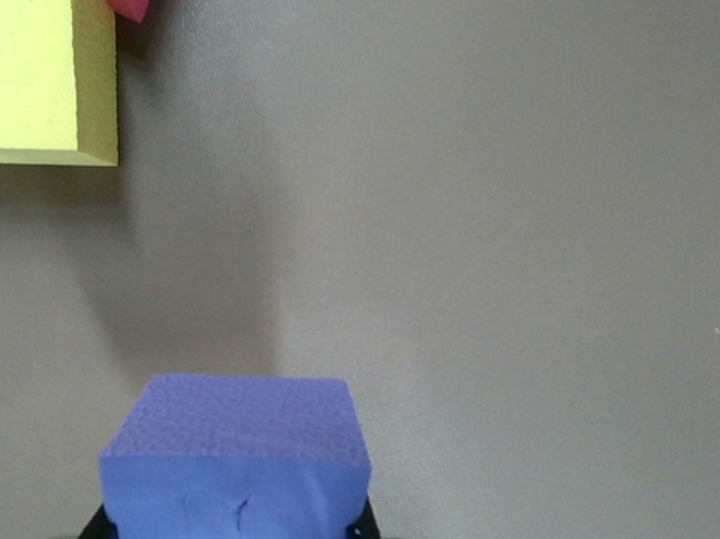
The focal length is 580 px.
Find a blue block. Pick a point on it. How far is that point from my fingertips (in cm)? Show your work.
Where the fingertips would meet: pixel (239, 529), depth ≈ 16.4 cm
Blue block: pixel (235, 476), depth ≈ 12.8 cm
Ahead = object depth - fingertip depth = 12.8 - 16.4 = -3.6 cm
Right of the fingertips ≈ 0.2 cm
Down from the fingertips ≈ -2.6 cm
Distance = √(ahead² + right² + down²) = √((-3.6)² + 0.2² + (-2.6)²) = 4.4 cm
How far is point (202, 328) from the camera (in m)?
0.26
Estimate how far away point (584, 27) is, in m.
0.24
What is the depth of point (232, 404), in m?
0.15
